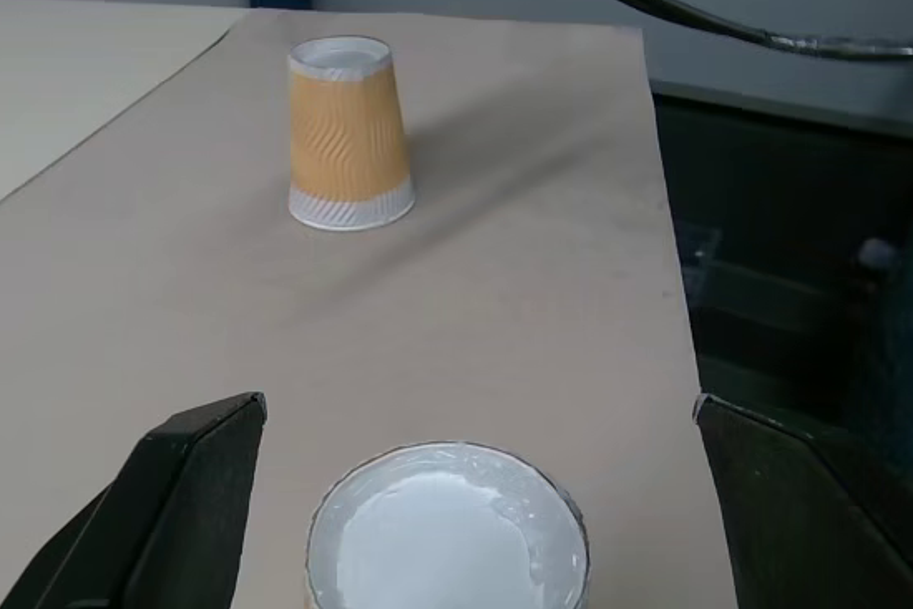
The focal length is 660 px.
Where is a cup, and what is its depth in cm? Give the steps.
Position in the image: (351, 183)
Edge pixels: (351, 37), (351, 229)
Apparent size = 229 − 37 = 192 px
Real size ≈ 9.8 cm
Depth = focal length × real size ÷ apparent size = 660 × 9.8 ÷ 192 = 33.7 cm
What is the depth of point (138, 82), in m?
0.531
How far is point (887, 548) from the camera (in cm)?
6.4
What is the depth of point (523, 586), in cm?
10.8
